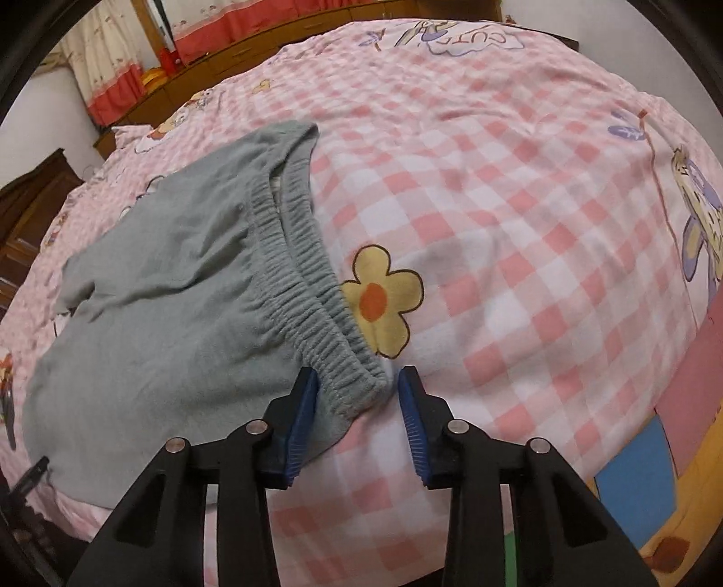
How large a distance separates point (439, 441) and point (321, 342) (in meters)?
0.065

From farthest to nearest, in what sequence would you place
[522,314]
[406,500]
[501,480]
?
1. [522,314]
2. [406,500]
3. [501,480]

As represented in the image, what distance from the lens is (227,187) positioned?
223mm

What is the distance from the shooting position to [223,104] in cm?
41.0

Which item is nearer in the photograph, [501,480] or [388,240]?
[501,480]

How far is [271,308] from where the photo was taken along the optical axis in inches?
5.20

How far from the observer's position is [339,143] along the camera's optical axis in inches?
7.58

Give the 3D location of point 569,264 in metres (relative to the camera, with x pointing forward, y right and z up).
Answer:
(0.114, 0.107, 0.020)

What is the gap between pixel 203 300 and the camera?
0.519 ft

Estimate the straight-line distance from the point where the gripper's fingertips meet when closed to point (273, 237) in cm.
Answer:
9.6

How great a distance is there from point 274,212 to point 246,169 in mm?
112

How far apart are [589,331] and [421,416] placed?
3.93 inches

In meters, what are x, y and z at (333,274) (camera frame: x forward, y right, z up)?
(0.131, -0.013, 0.013)

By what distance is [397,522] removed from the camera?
88 mm

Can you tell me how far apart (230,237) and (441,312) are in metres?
0.144

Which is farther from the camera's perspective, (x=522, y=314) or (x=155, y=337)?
(x=155, y=337)

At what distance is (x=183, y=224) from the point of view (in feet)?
0.711

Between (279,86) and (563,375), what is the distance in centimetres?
59.0

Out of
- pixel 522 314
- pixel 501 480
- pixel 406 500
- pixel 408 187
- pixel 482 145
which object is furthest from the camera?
pixel 482 145

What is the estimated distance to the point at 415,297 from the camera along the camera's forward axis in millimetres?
117

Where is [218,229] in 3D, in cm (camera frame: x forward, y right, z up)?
(18.5, -10.8, 5.6)

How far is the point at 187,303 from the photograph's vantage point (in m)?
0.163

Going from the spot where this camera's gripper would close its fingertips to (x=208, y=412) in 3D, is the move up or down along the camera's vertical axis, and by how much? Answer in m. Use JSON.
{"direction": "down", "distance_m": 0.023}

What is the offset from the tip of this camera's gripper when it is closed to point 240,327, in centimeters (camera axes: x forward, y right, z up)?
(0.5, -6.4, 2.4)

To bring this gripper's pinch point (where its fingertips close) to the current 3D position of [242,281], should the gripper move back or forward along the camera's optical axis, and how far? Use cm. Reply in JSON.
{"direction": "forward", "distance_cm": 2.3}

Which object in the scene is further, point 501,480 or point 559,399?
point 559,399

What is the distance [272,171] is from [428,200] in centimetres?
12.9
